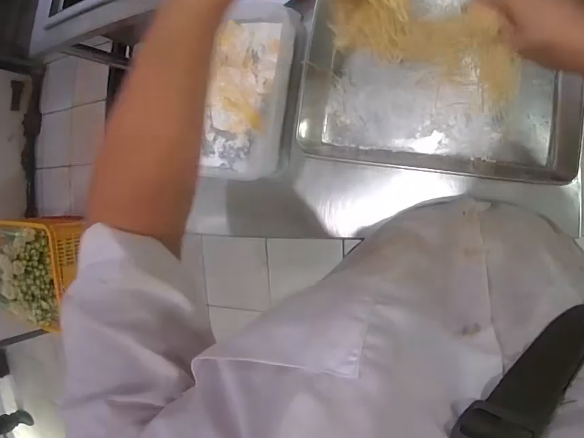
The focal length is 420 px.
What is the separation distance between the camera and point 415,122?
53.1cm

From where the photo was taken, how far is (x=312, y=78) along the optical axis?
563 millimetres

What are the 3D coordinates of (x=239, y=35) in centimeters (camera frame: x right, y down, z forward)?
(-9.4, -27.3, 60.3)

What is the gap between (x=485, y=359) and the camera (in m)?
0.193

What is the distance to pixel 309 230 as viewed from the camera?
1.927 feet

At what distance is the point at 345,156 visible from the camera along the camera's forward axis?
1.865ft

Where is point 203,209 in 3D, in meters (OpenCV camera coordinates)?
(-0.138, -0.014, 0.645)

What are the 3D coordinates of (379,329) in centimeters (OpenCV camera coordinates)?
(4.5, 6.1, 22.2)

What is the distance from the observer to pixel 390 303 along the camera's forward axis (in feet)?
0.808

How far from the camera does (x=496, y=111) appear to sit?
1.609 ft

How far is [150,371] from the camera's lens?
0.786 feet

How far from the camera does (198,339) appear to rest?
0.274 metres
